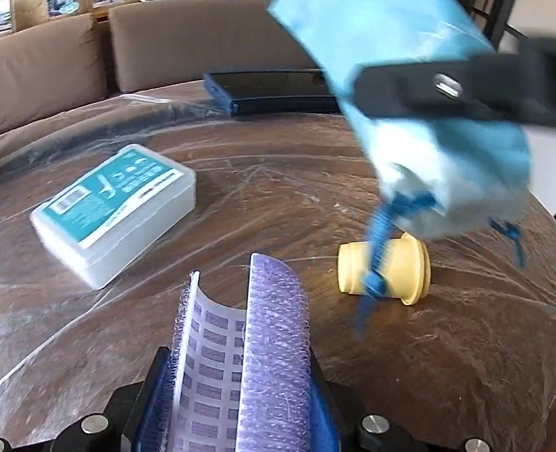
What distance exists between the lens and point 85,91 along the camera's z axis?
1048 mm

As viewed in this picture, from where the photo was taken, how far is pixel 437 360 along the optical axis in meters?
0.149

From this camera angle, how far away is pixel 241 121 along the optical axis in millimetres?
265

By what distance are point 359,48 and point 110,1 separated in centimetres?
143.8

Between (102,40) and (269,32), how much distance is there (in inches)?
25.93

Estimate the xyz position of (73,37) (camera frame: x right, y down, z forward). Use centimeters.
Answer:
(-64.7, -66.7, 91.3)

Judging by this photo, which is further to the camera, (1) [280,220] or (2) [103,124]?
(2) [103,124]

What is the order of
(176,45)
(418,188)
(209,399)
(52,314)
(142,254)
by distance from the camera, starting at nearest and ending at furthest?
(209,399)
(418,188)
(52,314)
(142,254)
(176,45)

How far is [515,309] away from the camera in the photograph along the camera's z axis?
18.1 cm

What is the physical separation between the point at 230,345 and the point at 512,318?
0.178 metres

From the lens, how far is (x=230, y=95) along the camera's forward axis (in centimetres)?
26.7

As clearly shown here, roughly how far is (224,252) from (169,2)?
1251 millimetres

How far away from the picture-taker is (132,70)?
43.82 inches

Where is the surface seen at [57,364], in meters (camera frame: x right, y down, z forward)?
(-0.091, 0.055, 0.116)

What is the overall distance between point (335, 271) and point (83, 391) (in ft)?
0.428

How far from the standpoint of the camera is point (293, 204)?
0.206 metres

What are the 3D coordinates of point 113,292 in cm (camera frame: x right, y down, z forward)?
(-7.5, 2.9, 14.6)

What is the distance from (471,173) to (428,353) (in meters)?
0.094

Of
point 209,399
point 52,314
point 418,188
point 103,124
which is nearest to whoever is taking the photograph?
point 209,399

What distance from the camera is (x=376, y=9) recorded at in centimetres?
11.3

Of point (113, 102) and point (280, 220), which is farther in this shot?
point (113, 102)

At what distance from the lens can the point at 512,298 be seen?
0.612ft

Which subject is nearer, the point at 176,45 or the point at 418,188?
the point at 418,188
